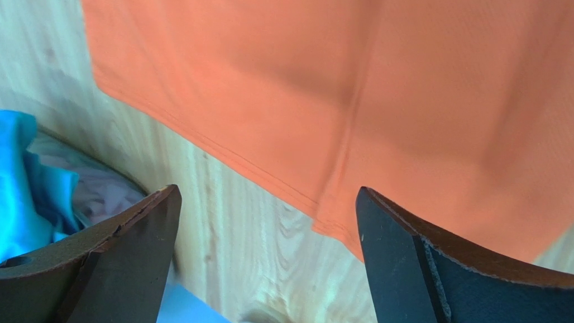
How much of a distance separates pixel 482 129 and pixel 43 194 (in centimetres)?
34.6

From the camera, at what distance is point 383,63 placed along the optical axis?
17.5cm

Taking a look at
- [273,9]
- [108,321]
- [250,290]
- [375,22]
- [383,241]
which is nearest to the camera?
[108,321]

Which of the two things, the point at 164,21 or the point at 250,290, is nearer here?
the point at 164,21

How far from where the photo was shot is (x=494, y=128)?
16.3 cm

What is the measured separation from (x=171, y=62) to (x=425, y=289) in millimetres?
232

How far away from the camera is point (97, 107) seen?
0.356 meters

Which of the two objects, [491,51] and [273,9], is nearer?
[491,51]

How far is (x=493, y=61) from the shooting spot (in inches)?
5.86

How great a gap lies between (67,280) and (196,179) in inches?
10.29

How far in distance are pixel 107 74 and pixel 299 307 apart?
0.276m

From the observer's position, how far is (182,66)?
0.833 ft

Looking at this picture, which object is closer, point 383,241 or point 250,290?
point 383,241

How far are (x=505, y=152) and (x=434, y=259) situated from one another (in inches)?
4.32

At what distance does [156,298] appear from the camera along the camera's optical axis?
0.118 m

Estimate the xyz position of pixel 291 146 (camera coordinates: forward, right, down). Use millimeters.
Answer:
(238, 2, -10)

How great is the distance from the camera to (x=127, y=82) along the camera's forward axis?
0.996ft

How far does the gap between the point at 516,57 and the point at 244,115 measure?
0.157 m

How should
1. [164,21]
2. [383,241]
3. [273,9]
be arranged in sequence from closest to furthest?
1. [383,241]
2. [273,9]
3. [164,21]

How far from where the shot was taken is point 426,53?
161 mm

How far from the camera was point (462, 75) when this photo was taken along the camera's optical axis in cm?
15.8

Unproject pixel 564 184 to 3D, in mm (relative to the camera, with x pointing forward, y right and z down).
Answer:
(160, 119, 10)

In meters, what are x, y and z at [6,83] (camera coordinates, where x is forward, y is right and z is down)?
(0.467, -0.381, -0.106)
